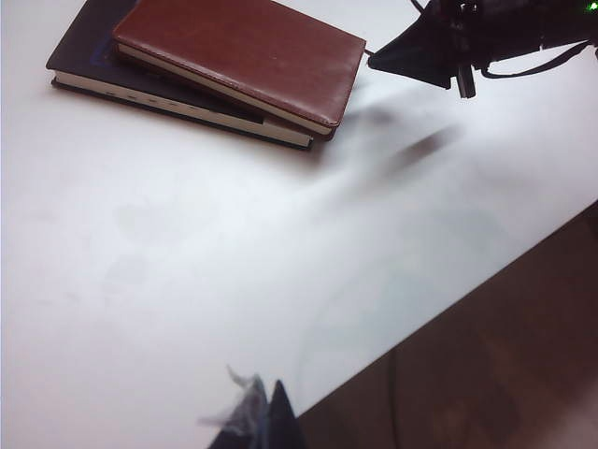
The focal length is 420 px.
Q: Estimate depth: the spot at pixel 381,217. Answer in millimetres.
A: It's 414 mm away.
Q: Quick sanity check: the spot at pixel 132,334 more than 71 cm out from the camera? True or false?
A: false
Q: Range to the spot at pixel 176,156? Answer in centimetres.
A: Maybe 38.9 cm.
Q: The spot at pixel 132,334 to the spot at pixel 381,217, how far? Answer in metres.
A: Around 0.242 m, point to point.
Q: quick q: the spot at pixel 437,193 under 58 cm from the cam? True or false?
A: true
